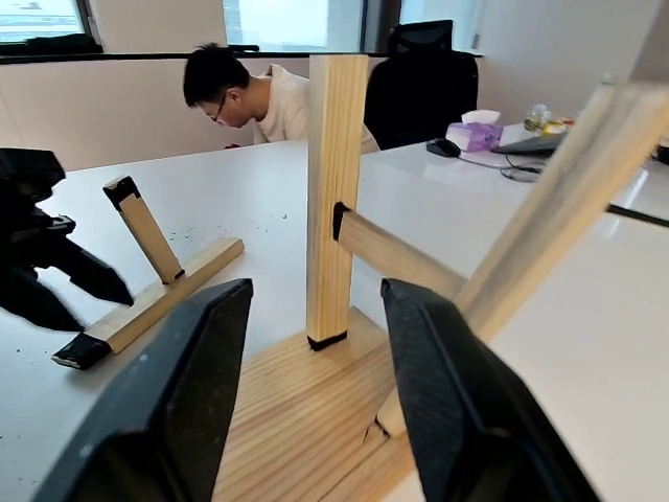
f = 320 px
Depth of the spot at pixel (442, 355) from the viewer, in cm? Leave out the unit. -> 6.2
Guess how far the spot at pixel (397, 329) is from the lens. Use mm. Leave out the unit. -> 88
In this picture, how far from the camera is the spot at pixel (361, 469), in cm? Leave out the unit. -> 18.3
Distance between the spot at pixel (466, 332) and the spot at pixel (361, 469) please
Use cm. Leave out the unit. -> 15.5
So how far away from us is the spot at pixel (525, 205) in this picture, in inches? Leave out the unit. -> 4.4
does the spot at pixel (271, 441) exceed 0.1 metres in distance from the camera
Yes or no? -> Yes
